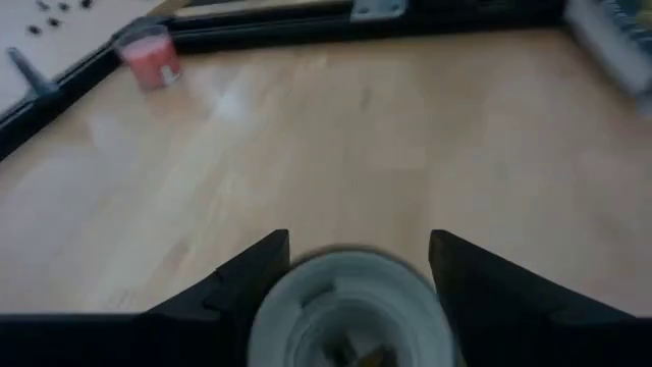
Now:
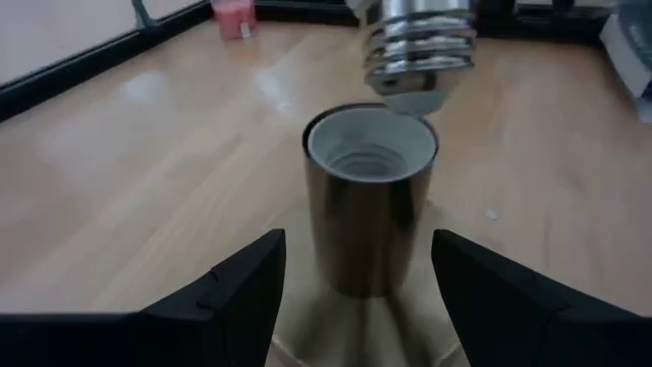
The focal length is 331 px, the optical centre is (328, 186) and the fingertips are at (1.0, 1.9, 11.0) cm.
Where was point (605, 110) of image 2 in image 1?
[600, 110]
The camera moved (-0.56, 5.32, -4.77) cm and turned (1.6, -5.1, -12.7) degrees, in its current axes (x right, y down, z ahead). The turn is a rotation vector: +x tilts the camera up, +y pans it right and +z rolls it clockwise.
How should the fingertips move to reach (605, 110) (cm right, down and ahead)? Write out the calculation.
In image 1: (600, 110)
Lens distortion: small
Corrected for the turn = (600, 110) rotated by (-1.6, 5.1, 12.7) degrees = (662, 183)
Shift in y = 183 - 110 = 73 px
Pixels from centre = 183 - 186 = -3 px
Depth = (focal length * move down - pixels from centre * move ahead) / shift = (331 * 5.32 - (-3) * (-4.77)) / 73 = (1760.92 - 14.31) / 73 = 1746.61 / 73 = 23.9 cm
Right of the camera ~ 20.3 cm
Down from the camera ~ -5.6 cm
Offset = (right, down, depth) - fingertips = (20.3, -5.6, 23.9) - (1.0, 1.9, 11.0) = (19.3, -7.5, 12.9) cm
Between the fingers? no
